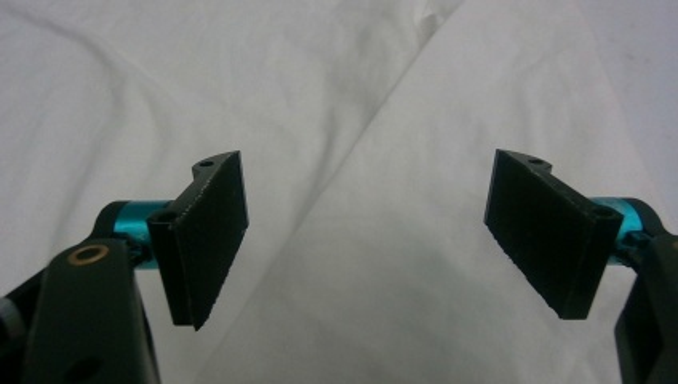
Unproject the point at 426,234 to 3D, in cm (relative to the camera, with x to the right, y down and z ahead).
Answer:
(3.2, 1.5, 12.5)

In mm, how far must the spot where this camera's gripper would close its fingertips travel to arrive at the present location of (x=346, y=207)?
20

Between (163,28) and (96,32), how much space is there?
3.8cm

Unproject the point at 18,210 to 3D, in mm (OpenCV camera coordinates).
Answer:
(-124, 7, 134)

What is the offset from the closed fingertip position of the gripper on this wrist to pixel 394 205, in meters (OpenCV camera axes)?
(0.012, -0.001, 0.019)

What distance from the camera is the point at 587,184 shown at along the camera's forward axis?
14.0 centimetres

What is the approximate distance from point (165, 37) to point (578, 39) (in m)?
0.233

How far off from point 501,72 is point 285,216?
13.5 cm

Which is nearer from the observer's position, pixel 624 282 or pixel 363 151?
pixel 624 282

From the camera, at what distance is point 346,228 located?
0.127m

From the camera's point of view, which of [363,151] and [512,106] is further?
[512,106]

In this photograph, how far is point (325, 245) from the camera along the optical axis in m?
0.123

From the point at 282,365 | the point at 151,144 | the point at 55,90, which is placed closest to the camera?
the point at 282,365

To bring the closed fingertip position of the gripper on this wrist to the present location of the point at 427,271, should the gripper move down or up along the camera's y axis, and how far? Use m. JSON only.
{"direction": "down", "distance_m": 0.021}

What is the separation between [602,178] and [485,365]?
0.096 meters

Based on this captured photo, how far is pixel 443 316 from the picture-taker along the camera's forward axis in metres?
0.110

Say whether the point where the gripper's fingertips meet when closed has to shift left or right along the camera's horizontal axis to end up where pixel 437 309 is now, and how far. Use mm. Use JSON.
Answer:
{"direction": "right", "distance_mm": 23}

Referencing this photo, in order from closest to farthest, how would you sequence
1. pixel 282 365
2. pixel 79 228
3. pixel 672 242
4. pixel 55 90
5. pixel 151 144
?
1. pixel 672 242
2. pixel 282 365
3. pixel 79 228
4. pixel 151 144
5. pixel 55 90

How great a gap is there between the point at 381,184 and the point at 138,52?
0.503 feet

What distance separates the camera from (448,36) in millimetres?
193

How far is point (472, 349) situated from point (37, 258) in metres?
0.150

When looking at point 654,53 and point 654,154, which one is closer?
point 654,154

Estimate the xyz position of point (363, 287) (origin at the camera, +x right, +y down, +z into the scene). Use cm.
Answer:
(0.8, 3.2, 11.5)

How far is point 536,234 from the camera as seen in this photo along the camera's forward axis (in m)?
0.087

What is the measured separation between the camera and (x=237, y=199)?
0.336 feet

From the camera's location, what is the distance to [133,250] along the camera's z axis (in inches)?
2.98

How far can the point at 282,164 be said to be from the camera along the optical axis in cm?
14.3
